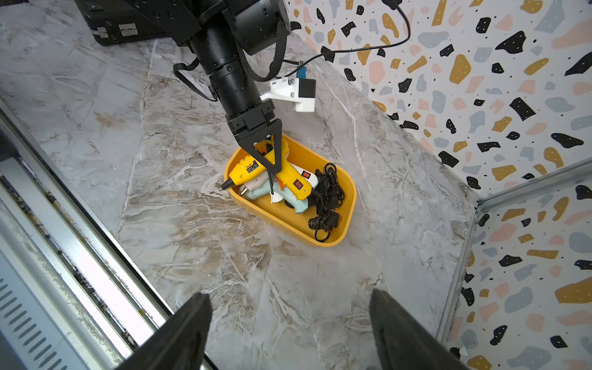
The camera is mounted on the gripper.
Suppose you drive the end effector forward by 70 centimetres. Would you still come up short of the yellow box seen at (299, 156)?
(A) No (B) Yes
(A)

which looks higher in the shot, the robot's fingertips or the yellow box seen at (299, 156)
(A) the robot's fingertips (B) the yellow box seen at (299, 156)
(B)

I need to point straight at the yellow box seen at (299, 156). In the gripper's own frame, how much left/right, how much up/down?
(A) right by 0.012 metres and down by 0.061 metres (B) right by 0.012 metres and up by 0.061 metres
(A)

